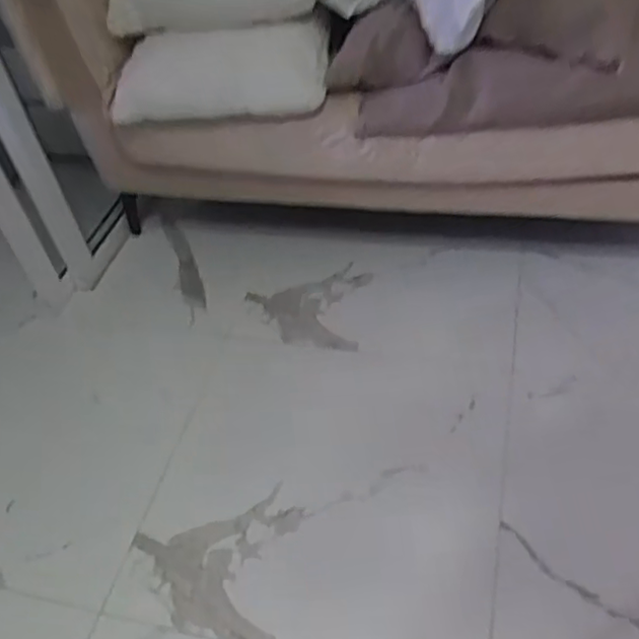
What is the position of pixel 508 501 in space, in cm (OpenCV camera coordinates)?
(32.2, 31.0, 114.4)

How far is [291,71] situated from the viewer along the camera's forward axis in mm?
1178

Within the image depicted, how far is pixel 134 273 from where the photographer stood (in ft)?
5.295

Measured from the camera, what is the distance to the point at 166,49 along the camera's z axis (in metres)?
1.197

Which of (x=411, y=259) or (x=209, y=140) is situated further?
(x=411, y=259)

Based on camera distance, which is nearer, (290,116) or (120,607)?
(120,607)

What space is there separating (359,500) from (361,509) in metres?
0.020

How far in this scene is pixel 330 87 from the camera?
115.4 cm

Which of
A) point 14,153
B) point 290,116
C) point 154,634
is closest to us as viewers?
point 154,634

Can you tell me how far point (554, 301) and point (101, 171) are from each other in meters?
1.035

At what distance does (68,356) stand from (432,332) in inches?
32.24

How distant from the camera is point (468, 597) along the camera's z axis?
1029 millimetres

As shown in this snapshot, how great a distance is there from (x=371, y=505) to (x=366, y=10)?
847 millimetres

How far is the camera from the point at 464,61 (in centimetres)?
106.0

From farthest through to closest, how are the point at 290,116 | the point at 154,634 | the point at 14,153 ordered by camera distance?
1. the point at 14,153
2. the point at 290,116
3. the point at 154,634

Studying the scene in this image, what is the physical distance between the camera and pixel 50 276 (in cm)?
151.7

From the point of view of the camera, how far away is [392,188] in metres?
1.303

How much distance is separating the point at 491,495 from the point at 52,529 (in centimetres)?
77.3

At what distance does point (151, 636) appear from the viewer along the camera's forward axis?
101.7cm

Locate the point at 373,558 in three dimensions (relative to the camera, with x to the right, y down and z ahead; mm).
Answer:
(87, 384, 1082)

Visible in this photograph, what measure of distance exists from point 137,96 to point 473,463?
89.7 cm

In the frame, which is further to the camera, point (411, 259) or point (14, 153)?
point (411, 259)

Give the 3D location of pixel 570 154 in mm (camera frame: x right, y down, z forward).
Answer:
(440, -289, 1179)
